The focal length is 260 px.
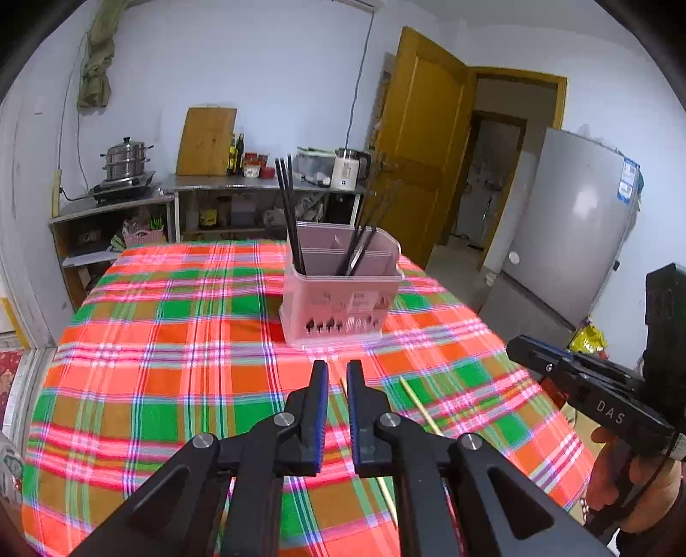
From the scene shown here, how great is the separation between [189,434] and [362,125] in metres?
2.05

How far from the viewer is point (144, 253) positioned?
483 mm

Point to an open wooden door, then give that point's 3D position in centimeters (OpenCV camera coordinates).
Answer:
(418, 142), at (54.2, -109.0, 152.9)

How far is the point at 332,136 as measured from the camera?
5.276 ft

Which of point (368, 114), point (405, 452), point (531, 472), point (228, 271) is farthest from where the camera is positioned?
point (368, 114)

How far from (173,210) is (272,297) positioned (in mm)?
1008

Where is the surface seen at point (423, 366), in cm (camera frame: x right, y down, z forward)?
(12.1, 9.7, 36.1)

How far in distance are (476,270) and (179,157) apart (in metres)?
3.20

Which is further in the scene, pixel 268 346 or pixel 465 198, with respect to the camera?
pixel 465 198

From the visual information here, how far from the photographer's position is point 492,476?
5.2 cm

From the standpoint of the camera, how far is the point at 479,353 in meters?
0.40

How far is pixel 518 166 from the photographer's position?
85.18 inches

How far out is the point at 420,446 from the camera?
6.6 cm

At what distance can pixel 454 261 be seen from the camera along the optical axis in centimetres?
297.6

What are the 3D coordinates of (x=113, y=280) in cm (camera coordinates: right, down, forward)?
(-43.4, -3.7, 36.5)

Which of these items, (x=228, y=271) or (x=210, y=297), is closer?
(x=210, y=297)

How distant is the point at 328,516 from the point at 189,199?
1.61 meters

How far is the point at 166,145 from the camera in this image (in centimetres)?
113.7
